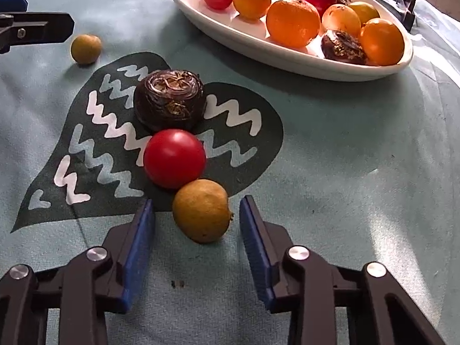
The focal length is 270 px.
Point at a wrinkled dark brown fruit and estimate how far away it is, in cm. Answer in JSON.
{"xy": [169, 100], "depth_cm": 14.6}
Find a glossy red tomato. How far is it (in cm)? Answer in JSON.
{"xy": [174, 158], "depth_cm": 12.3}
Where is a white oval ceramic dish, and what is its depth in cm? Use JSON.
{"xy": [244, 43], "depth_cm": 16.3}
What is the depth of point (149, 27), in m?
0.232
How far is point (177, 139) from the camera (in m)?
0.126
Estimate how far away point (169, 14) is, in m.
0.250
